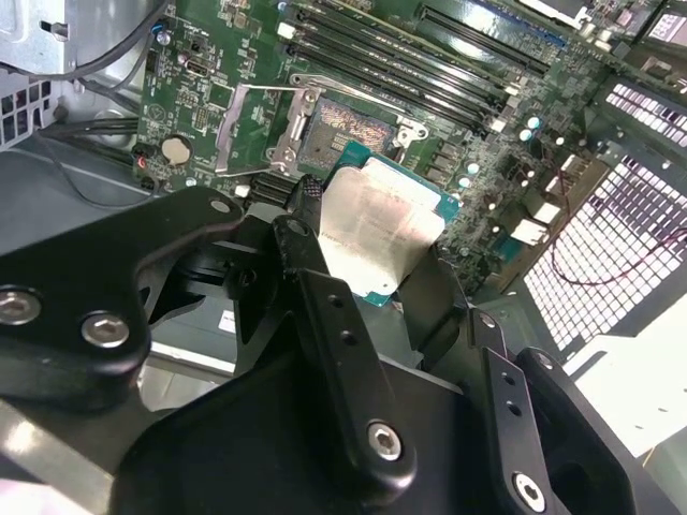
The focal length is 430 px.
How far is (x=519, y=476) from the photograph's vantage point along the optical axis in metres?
0.066

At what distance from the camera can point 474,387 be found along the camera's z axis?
89 millimetres

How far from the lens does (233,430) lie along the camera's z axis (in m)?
0.062

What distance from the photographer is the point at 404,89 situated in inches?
11.18

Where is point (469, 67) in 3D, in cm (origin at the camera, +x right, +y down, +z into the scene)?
(8.2, -12.1, 27.2)

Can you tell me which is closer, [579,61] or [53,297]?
[53,297]

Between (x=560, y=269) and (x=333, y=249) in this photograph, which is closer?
(x=333, y=249)

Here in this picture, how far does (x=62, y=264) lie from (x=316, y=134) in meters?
0.249

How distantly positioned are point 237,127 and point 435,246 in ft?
0.683

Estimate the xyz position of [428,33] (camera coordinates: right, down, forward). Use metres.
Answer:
(0.055, -0.138, 0.264)

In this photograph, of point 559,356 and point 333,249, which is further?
point 559,356

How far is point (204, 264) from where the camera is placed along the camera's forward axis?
3.96 inches

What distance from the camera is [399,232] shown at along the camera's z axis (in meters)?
0.144

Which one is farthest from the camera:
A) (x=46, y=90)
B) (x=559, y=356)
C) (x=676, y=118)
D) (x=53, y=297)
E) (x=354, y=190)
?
(x=46, y=90)

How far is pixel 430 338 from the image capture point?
0.125 meters

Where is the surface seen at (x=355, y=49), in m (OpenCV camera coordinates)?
(0.009, -0.131, 0.270)

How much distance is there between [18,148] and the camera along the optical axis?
308mm

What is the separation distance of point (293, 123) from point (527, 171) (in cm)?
17.3

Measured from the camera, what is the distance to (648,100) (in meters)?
0.241

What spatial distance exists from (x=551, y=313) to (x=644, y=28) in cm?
18.3

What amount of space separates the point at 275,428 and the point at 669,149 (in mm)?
261

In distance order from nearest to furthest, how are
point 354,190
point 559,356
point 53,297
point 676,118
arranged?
point 53,297
point 354,190
point 676,118
point 559,356

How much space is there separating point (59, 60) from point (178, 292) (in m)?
0.174
